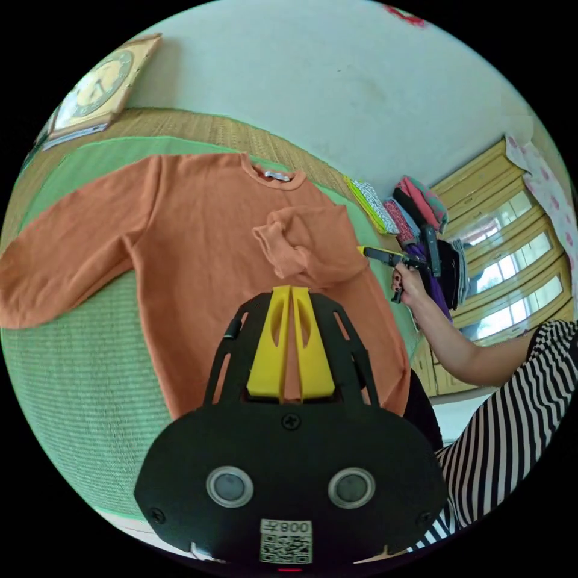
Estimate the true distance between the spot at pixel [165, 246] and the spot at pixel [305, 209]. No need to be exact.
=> 34 cm
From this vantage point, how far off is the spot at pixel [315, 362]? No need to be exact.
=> 7 cm
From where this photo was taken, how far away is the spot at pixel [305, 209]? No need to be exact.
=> 41 cm
